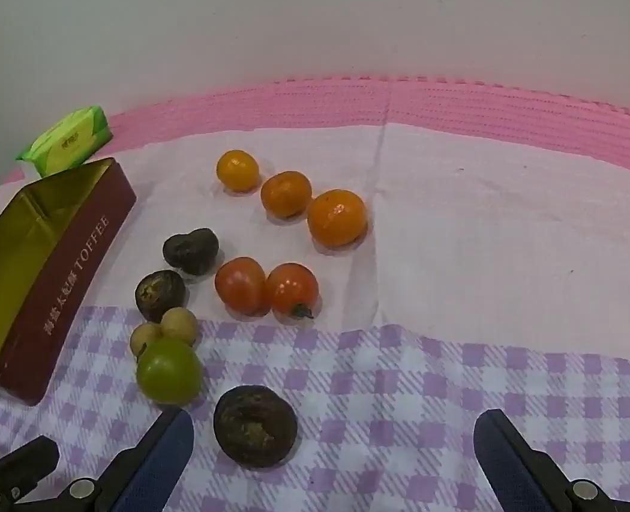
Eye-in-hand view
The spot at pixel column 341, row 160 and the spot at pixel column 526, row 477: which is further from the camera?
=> Between the spot at pixel column 341, row 160 and the spot at pixel column 526, row 477, the object deeper in the scene is the spot at pixel column 341, row 160.
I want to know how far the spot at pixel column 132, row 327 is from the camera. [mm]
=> In this image, the depth of the spot at pixel column 132, row 327 is roughly 233 millimeters.
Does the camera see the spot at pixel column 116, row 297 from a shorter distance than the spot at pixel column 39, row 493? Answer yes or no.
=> no
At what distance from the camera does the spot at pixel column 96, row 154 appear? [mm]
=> The distance between the lens and the spot at pixel column 96, row 154 is 468 millimeters.
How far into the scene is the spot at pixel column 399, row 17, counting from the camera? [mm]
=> The z-distance from the camera to the spot at pixel column 399, row 17 is 397 millimeters.
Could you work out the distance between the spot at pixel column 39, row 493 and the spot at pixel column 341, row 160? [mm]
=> A string stretched from the spot at pixel column 39, row 493 to the spot at pixel column 341, row 160 would measure 357 millimeters.
